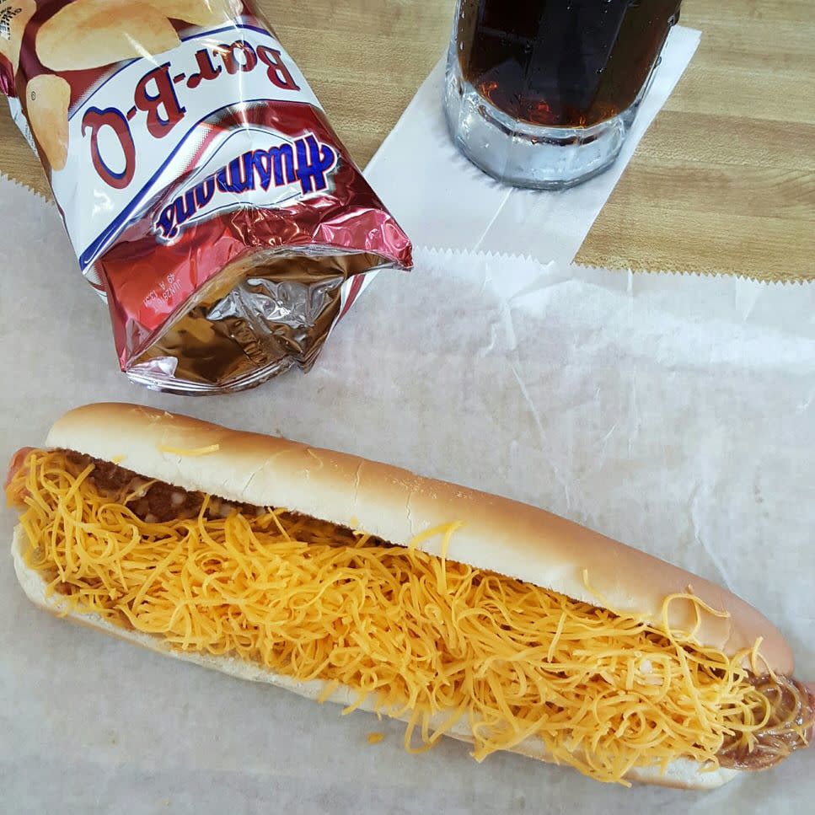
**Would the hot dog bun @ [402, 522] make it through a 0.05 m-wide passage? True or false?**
False.

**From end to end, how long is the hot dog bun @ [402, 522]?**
0.273 m.

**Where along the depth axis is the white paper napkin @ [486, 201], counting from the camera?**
0.484 m.

